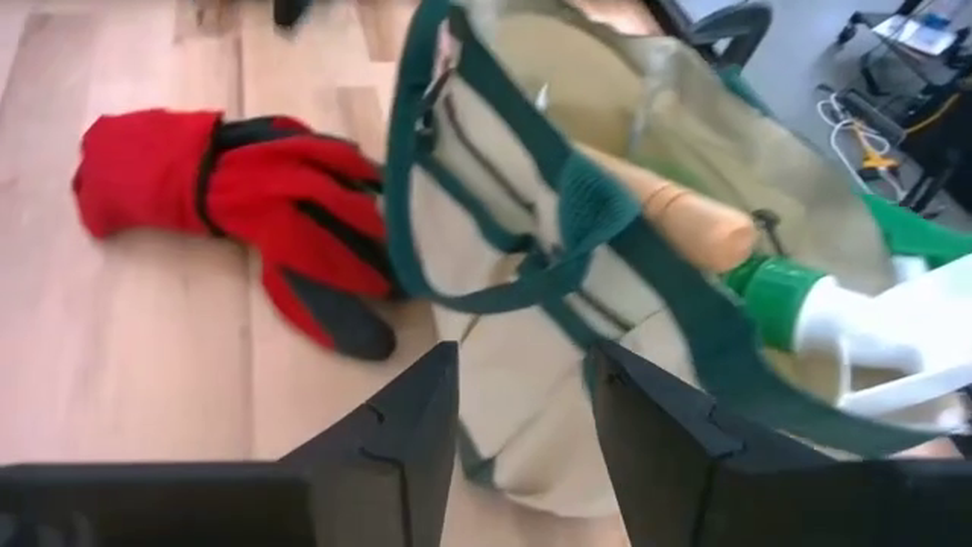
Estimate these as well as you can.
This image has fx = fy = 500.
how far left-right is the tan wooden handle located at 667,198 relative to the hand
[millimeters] 41 millimeters right, approximately.
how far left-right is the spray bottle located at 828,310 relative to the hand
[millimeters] 90 millimeters right, approximately.
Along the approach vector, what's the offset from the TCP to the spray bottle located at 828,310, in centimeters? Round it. 3 centimeters ahead.
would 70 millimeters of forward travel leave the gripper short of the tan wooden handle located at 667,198 no
